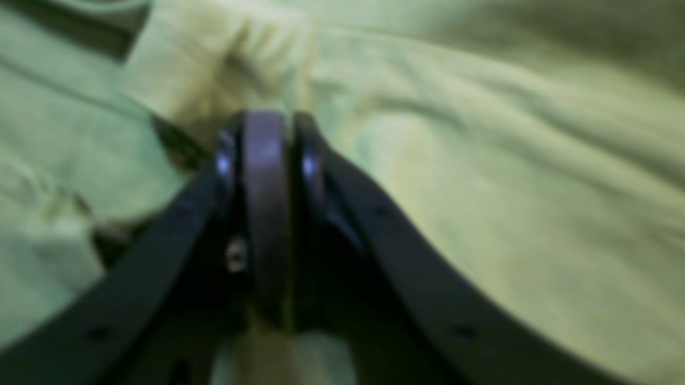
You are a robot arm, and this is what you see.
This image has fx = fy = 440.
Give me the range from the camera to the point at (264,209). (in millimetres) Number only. 91
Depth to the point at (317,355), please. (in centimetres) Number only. 11.5
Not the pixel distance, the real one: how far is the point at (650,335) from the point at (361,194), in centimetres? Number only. 10.2
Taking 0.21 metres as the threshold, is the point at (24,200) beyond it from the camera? Nope.
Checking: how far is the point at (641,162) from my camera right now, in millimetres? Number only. 133
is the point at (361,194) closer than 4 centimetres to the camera Nope.
